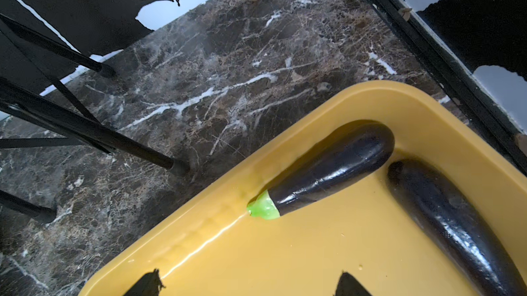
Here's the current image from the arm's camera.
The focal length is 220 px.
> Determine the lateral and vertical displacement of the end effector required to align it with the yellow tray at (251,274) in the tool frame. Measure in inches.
right: 0.2 inches, down: 4.7 inches
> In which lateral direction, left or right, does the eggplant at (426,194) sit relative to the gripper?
right
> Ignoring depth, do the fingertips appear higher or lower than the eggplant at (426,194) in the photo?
lower
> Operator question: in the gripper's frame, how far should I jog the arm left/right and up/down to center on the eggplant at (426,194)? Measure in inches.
right: 6.0 inches, down: 1.0 inches
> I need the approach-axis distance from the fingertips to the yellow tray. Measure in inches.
3.7 inches
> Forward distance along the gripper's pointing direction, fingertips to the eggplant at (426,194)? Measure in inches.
3.7 inches
